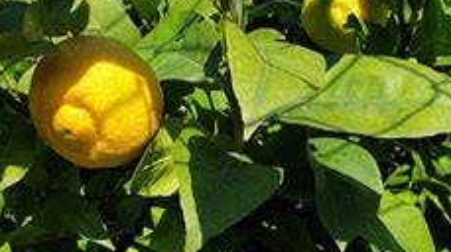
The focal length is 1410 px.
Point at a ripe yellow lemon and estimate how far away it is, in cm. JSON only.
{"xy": [95, 103], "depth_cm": 72.1}
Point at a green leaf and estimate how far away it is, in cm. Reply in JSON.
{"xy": [388, 101], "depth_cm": 70.4}
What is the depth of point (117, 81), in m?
0.732
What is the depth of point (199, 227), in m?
0.663
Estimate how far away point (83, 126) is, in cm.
72.6
